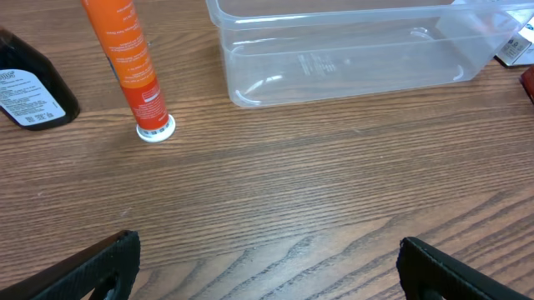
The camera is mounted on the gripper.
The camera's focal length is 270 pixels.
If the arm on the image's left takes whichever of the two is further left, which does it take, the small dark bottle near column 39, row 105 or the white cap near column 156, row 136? the small dark bottle
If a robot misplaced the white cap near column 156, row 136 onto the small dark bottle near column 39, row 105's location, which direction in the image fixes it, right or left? right
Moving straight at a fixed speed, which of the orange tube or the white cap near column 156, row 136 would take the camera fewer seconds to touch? the orange tube
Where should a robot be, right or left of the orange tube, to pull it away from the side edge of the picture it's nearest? right
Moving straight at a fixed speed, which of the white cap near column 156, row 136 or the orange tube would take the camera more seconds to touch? the white cap
